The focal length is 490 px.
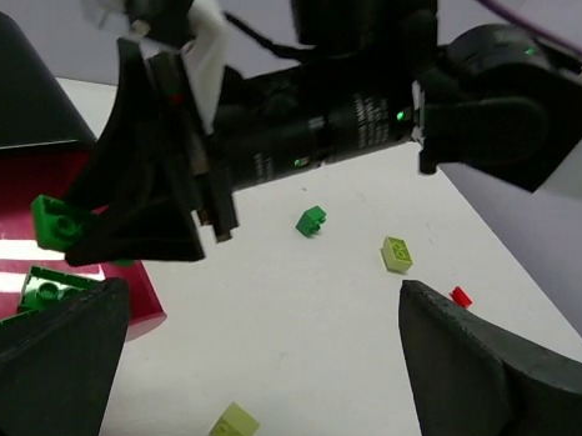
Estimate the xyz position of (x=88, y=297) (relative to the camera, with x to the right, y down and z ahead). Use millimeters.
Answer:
(-51, 20, 122)

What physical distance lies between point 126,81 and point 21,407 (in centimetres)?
18.1

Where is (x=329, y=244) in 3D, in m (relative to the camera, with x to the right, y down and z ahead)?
(0.053, 0.037, 0.694)

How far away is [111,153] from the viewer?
0.266 meters

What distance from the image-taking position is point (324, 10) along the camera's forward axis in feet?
0.748

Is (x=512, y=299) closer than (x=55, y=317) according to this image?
No

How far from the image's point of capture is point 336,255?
0.684 m

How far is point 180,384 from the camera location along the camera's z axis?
451 mm

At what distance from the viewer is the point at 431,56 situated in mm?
235

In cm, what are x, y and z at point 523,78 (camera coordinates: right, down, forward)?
(10.5, -6.3, 22.3)

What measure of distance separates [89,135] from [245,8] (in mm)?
459

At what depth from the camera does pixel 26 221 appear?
0.352 m

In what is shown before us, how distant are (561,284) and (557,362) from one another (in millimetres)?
907

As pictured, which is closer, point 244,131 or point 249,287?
point 244,131

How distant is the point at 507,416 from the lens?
0.253 ft

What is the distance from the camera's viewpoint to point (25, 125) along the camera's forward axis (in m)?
0.344

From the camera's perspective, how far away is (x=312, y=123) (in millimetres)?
245

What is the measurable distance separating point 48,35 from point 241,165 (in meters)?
0.564

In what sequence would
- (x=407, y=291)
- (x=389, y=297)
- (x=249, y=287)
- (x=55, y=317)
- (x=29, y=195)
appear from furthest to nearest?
1. (x=389, y=297)
2. (x=249, y=287)
3. (x=29, y=195)
4. (x=407, y=291)
5. (x=55, y=317)

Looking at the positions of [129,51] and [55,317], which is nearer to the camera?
[55,317]

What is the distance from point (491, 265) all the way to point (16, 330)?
0.840m

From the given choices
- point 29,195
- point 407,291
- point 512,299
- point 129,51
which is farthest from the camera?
point 512,299

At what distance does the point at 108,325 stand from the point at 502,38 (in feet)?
0.742
